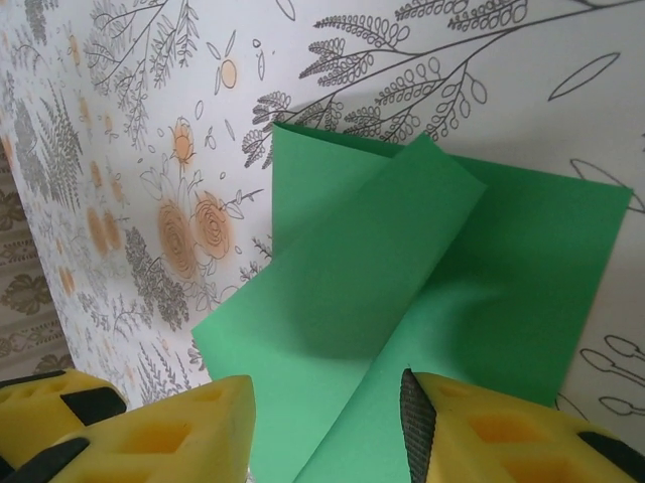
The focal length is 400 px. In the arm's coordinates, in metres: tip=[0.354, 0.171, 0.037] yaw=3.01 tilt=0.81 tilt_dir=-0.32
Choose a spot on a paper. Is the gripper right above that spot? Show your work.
Paper: pixel (305, 327)
Where the gripper would land: (360, 371)
Offset right in the image: about -0.013 m
Offset up in the image: about 0.009 m
Image right, in the arm's axes = (cos(yaw), sin(yaw)) = (cos(3.01), sin(3.01)) = (-0.991, 0.131)
Image up, in the arm's axes = (-sin(yaw), cos(yaw)) = (-0.131, -0.991)
Move = offset right * image right + offset up * image up = -0.013 * (-0.991, 0.131) + 0.009 * (-0.131, -0.991) = (0.012, -0.011) m
New position = tip + move = (0.354, 0.171) + (0.012, -0.011) = (0.366, 0.160) m
Length of the move = sqrt(0.012^2 + (-0.011)^2) = 0.016 m
Lined up (within 0.02 m)? 0.016 < 0.02, so yes
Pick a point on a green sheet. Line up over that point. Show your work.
Green sheet: pixel (496, 321)
Where the gripper would land: (360, 371)
Offset right in the image: about 0.027 m
Offset up in the image: about 0.019 m
Image right, in the arm's axes = (cos(yaw), sin(yaw)) = (cos(3.01), sin(3.01)) = (-0.991, 0.131)
Image up, in the arm's axes = (-sin(yaw), cos(yaw)) = (-0.131, -0.991)
Move = offset right * image right + offset up * image up = 0.027 * (-0.991, 0.131) + 0.019 * (-0.131, -0.991) = (-0.029, -0.015) m
New position = tip + move = (0.354, 0.171) + (-0.029, -0.015) = (0.325, 0.156) m
Length of the move = sqrt((-0.029)^2 + (-0.015)^2) = 0.033 m
Lined up before moving (within 0.02 m)? 0.033 >= 0.02, so no
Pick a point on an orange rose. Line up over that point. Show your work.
Orange rose: pixel (175, 238)
Where the gripper would land: (360, 371)
Offset right in the image: about -0.135 m
Offset up in the image: about 0.004 m
Image right, in the arm's axes = (cos(yaw), sin(yaw)) = (cos(3.01), sin(3.01)) = (-0.991, 0.131)
Image up, in the arm's axes = (-sin(yaw), cos(yaw)) = (-0.131, -0.991)
Move = offset right * image right + offset up * image up = -0.135 * (-0.991, 0.131) + 0.004 * (-0.131, -0.991) = (0.133, -0.022) m
New position = tip + move = (0.354, 0.171) + (0.133, -0.022) = (0.487, 0.149) m
Length of the move = sqrt(0.133^2 + (-0.022)^2) = 0.135 m
Lined up before moving (within 0.02 m)? 0.135 >= 0.02, so no
